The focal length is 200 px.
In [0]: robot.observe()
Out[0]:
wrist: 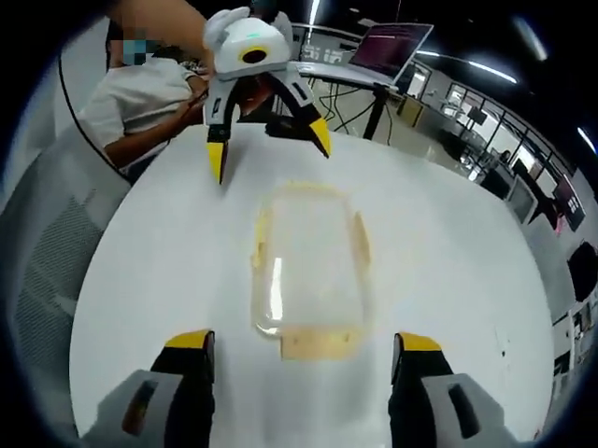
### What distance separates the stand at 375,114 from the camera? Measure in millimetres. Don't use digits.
Five hundred forty-six millimetres.

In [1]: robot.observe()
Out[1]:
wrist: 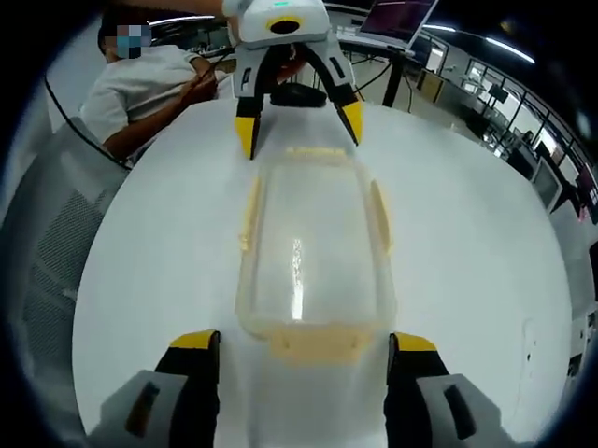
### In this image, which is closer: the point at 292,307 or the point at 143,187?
The point at 292,307.

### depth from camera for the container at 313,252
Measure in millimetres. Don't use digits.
One hundred forty-seven millimetres.

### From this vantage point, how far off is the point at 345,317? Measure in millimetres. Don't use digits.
One hundred twenty-two millimetres.

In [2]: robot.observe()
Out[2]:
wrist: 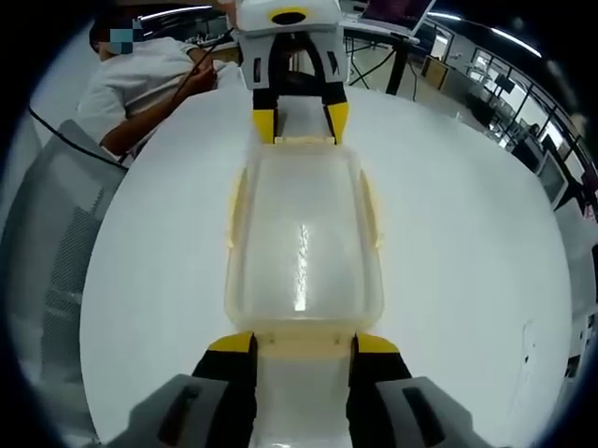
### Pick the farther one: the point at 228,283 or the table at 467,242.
The table at 467,242.

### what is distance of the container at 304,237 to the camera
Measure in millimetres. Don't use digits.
One hundred forty millimetres.

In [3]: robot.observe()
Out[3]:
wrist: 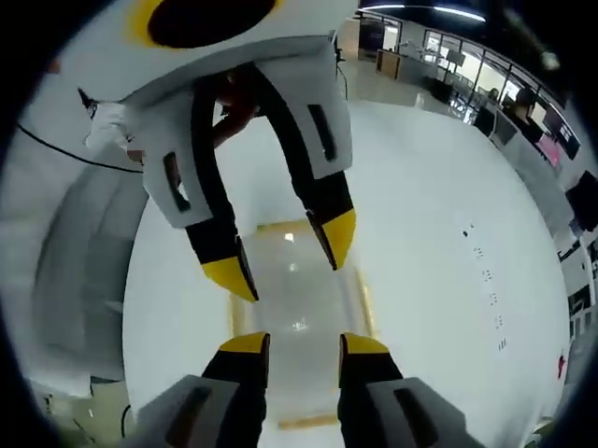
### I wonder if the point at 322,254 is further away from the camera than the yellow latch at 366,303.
Yes.

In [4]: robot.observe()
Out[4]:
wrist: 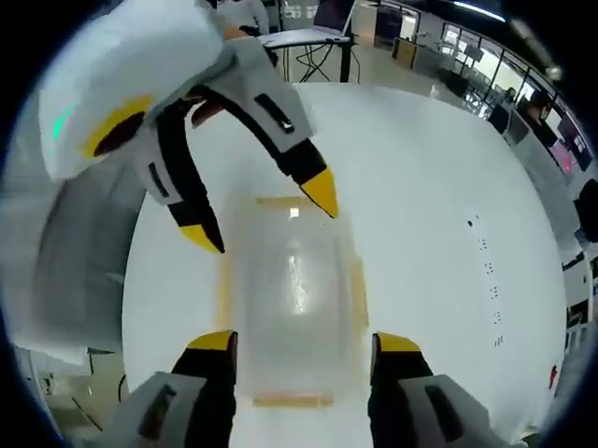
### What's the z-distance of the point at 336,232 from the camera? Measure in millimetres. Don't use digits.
Two hundred forty millimetres.

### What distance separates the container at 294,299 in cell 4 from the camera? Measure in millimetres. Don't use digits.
Two hundred ten millimetres.

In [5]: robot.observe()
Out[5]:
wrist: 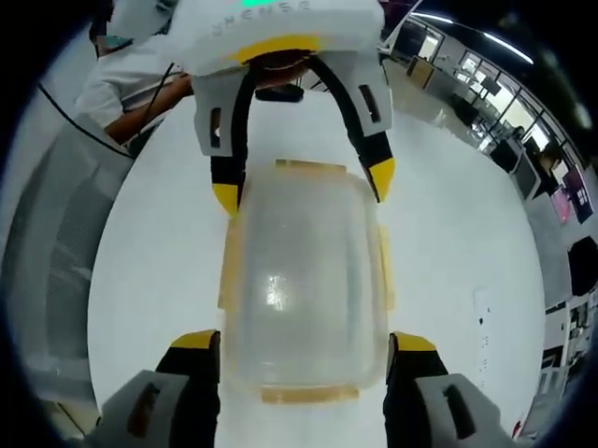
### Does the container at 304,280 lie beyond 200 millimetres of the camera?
No.

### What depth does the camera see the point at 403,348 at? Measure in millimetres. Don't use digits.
Seventy-eight millimetres.

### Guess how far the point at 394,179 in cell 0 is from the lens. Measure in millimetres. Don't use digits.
Three hundred sixteen millimetres.

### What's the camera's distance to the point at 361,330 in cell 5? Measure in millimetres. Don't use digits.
One hundred forty-one millimetres.

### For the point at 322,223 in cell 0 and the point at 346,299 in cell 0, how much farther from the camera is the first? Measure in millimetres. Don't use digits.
Fifty-one millimetres.

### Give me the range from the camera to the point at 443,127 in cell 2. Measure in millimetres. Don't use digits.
Two hundred fifty-one millimetres.

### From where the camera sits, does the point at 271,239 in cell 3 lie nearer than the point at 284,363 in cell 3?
No.

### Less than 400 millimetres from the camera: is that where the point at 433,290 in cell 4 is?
Yes.

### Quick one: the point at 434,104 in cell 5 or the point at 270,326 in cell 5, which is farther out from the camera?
The point at 434,104 in cell 5.

